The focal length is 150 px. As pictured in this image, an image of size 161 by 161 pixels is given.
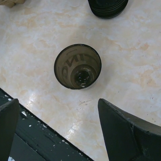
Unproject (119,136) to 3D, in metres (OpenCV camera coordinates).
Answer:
(0.026, 0.037, 0.100)

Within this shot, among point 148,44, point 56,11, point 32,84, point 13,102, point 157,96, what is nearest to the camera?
point 13,102

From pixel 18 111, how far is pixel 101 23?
1.064ft

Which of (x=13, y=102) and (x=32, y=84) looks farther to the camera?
(x=32, y=84)

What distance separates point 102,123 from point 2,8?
0.513m

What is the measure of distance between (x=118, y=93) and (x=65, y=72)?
12.8 cm

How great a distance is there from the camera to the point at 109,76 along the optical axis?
35.1cm

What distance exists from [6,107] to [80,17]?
1.160 feet

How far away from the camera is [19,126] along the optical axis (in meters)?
0.357

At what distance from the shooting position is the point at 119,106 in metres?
0.333

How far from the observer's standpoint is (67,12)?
1.341ft

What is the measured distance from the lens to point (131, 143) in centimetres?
8.4

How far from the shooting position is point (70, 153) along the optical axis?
0.325 m

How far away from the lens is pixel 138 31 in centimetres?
36.3

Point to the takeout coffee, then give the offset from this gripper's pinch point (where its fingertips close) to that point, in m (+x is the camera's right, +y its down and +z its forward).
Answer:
[77,66], offset (0.015, -0.054, 0.204)

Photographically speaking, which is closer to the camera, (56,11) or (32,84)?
(32,84)

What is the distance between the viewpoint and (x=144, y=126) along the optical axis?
8.5cm

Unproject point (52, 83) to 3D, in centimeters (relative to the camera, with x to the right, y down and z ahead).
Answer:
(-7.4, 0.9, 37.1)
